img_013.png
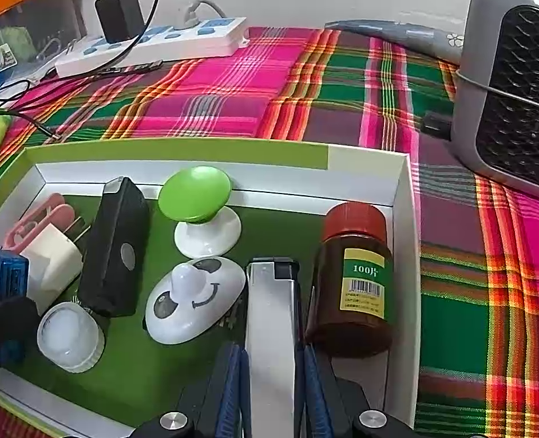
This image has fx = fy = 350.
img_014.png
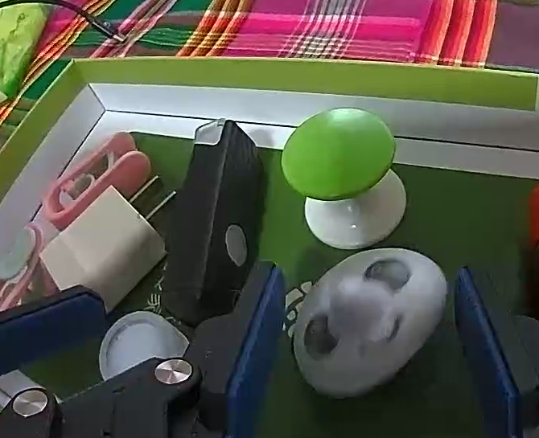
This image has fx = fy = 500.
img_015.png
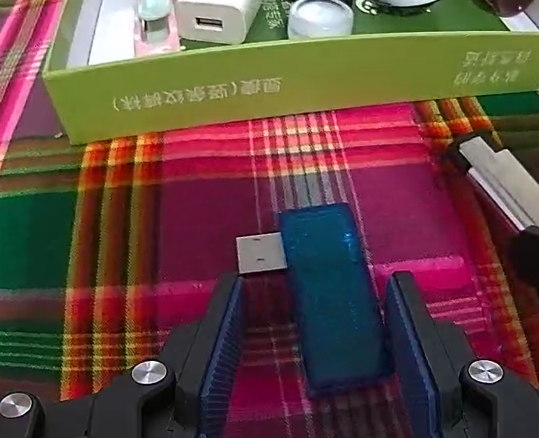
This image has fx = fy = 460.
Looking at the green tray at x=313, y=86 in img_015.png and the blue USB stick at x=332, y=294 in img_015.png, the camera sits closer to the blue USB stick.
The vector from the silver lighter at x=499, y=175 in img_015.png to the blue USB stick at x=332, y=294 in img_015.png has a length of 0.069 metres.
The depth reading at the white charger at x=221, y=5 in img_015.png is 0.172 metres.
